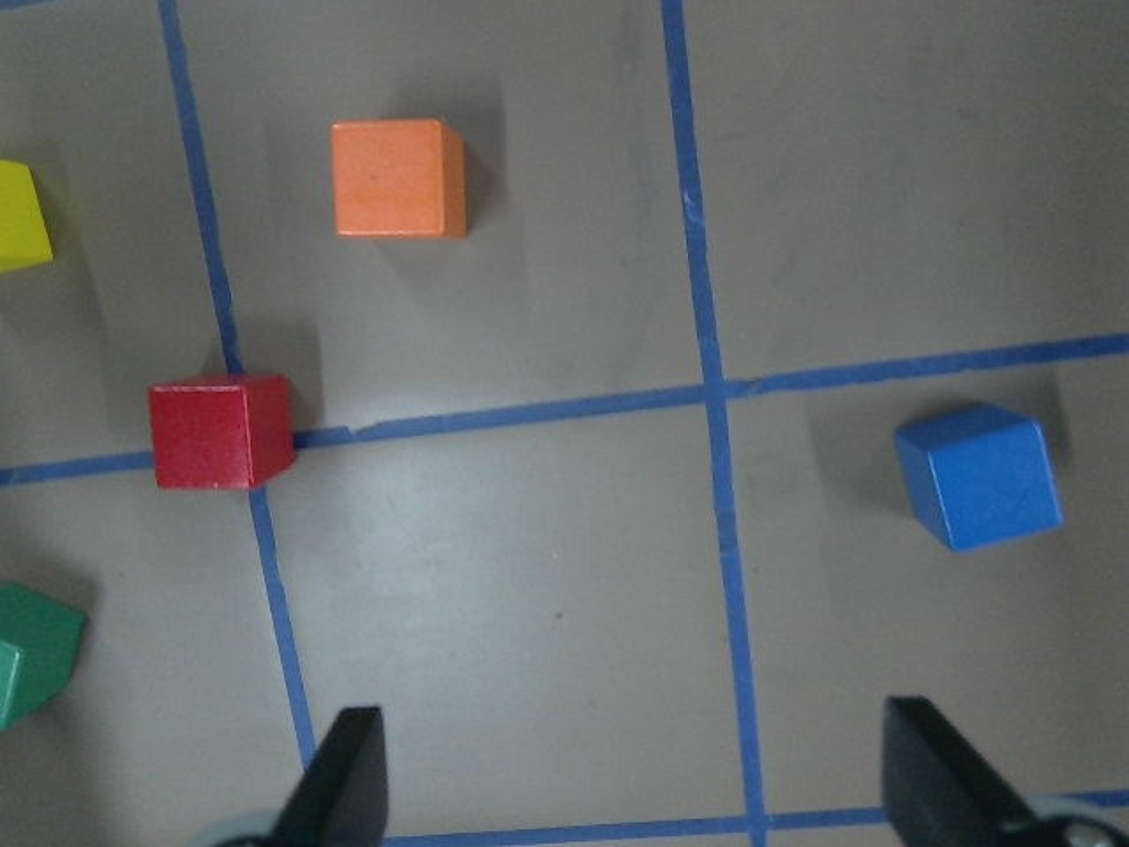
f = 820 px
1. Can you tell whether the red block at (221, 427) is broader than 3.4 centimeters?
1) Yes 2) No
1
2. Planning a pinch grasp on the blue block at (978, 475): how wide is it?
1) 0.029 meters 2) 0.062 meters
2
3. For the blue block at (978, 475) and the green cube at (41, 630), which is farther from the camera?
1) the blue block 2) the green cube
2
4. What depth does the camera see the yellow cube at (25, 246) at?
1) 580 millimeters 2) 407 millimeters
2
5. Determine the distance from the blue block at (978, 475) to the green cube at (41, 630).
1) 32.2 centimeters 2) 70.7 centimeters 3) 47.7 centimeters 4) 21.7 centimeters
3
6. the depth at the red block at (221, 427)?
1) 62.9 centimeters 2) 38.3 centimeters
2
